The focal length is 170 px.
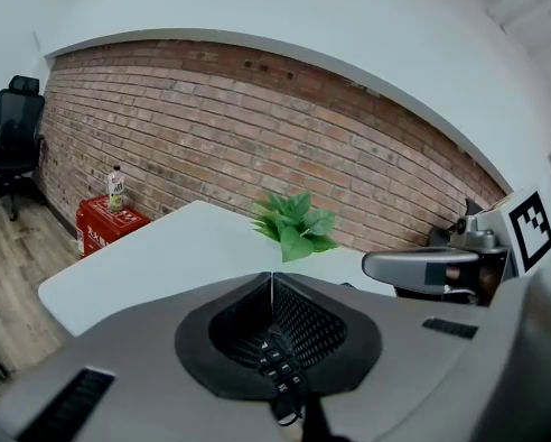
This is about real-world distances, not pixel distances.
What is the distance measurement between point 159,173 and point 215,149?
0.310m

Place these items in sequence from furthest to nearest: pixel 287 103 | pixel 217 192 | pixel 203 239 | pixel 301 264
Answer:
pixel 217 192, pixel 287 103, pixel 301 264, pixel 203 239

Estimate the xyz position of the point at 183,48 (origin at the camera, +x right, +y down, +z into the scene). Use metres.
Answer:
(-0.453, -0.813, 0.492)

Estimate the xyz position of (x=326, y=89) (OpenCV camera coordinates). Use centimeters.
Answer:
(21.8, -53.4, 55.2)

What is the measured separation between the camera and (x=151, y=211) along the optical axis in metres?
0.737

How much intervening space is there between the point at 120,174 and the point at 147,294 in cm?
72.4

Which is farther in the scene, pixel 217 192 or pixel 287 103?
pixel 217 192

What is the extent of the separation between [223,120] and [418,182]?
3.061 ft

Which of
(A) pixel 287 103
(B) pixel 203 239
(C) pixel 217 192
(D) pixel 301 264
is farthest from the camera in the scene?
(C) pixel 217 192

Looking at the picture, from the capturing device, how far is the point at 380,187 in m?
0.665

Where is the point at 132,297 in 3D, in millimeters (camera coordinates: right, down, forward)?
(-199, 118, 192)

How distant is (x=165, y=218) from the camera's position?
42.2cm

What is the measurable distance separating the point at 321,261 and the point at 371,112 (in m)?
0.639

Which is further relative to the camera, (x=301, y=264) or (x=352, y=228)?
(x=352, y=228)

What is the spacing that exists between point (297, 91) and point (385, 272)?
2.335ft

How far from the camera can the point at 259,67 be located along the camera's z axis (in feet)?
1.743

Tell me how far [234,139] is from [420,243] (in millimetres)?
1041

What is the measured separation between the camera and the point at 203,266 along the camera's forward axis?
1.075 ft

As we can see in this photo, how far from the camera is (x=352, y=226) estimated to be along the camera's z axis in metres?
0.718

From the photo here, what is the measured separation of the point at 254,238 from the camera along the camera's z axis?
0.542 metres

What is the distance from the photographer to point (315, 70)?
527mm

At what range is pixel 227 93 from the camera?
0.570 meters

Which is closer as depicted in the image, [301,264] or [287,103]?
[301,264]
